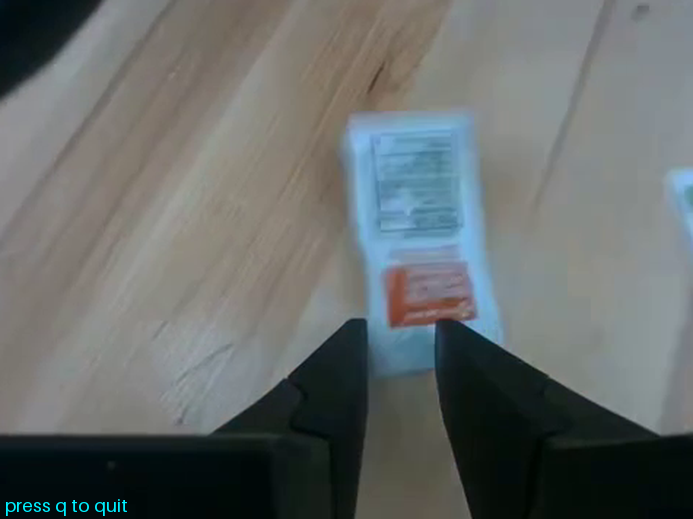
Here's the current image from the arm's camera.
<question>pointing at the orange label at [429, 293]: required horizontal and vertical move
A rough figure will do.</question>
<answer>1 cm right, 1 cm up</answer>
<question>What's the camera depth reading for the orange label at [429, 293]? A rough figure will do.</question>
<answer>about 11 cm</answer>
